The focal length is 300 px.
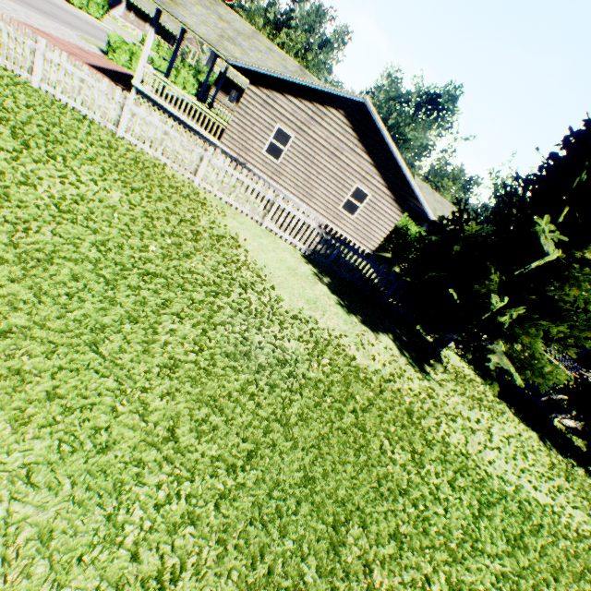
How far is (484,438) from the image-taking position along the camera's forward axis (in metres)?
7.33

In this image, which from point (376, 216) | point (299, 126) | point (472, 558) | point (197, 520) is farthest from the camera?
point (376, 216)

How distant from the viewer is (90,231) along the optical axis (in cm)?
461

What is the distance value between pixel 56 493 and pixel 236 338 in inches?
108

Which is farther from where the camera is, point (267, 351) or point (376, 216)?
point (376, 216)

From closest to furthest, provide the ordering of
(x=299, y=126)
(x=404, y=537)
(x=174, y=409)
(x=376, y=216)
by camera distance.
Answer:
1. (x=174, y=409)
2. (x=404, y=537)
3. (x=299, y=126)
4. (x=376, y=216)

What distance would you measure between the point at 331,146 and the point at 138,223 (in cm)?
1233

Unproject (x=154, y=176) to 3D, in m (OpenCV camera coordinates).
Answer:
(-3.65, -3.08, 7.66)

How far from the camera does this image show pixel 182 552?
2.32m

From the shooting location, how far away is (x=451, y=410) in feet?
24.1

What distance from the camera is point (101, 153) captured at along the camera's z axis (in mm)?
6887

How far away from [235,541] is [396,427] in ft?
11.8

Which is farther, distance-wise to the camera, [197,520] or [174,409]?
[174,409]

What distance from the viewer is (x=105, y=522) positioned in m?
2.23

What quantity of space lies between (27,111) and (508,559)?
493 inches

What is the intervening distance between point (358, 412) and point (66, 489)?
4.04m

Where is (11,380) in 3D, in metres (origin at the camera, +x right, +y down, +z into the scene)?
(-2.42, 0.73, 2.52)

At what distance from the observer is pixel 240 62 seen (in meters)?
13.5

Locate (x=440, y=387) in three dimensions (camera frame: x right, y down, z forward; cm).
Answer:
(399, 253, 815)

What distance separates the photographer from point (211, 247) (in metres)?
6.56

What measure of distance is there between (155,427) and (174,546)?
3.32 feet

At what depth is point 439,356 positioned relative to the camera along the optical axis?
909 centimetres

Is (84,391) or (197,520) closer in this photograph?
(197,520)
